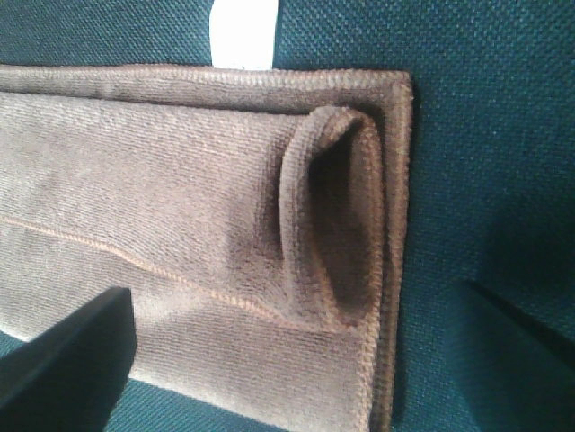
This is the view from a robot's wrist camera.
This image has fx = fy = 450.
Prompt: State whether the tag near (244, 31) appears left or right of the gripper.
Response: From what I can see, left.

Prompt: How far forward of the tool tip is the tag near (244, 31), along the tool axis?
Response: 5.9 cm from the fingertips.

